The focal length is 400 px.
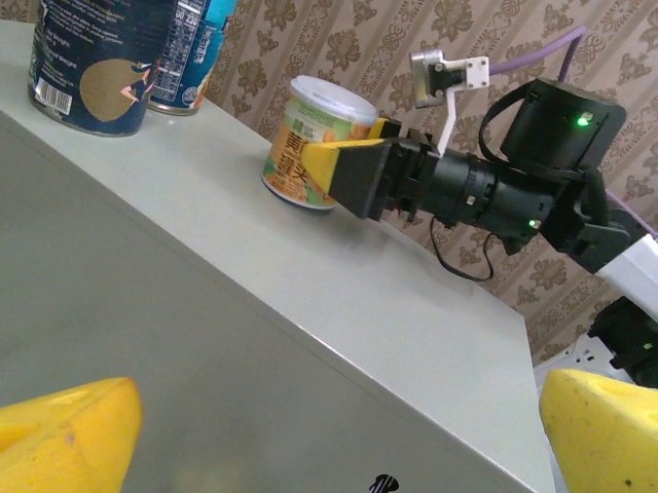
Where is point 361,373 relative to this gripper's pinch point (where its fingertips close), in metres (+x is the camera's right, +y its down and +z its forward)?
(0.015, 0.038, 0.135)

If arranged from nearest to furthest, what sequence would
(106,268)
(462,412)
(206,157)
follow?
(462,412) < (106,268) < (206,157)

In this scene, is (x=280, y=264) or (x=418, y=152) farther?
(x=418, y=152)

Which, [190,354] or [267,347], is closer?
[267,347]

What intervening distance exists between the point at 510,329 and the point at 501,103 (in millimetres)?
197

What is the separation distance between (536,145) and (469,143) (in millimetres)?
465

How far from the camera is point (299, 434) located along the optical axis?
0.264 m

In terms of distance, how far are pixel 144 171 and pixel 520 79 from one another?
63.6 centimetres

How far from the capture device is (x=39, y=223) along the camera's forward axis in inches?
10.67

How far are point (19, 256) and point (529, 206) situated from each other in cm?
39.0

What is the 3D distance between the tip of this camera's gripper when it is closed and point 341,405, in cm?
16.1

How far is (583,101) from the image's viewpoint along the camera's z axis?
0.270 meters

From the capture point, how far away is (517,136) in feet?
0.990

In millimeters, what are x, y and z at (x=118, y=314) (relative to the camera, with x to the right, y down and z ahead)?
(-150, 47, 279)

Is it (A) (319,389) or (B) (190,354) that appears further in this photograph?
(B) (190,354)

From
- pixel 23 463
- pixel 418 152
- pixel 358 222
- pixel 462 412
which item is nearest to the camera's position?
pixel 23 463

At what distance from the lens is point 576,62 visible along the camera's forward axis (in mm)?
633

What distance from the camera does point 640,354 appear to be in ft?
1.494

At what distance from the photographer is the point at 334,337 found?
0.782 ft

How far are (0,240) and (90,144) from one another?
4.28 inches

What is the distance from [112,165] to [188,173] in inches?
2.08

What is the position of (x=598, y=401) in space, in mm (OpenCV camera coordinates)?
(50, 29, 75)

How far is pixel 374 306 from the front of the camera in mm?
285

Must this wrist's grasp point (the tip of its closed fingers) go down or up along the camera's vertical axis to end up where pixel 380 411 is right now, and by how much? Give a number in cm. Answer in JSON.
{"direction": "down", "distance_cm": 6.2}

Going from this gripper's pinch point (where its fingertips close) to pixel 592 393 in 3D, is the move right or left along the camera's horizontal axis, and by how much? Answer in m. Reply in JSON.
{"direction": "right", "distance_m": 0.049}

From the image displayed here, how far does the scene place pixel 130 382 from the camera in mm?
92

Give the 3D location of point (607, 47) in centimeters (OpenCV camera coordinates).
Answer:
(42.6, -31.0, 61.5)
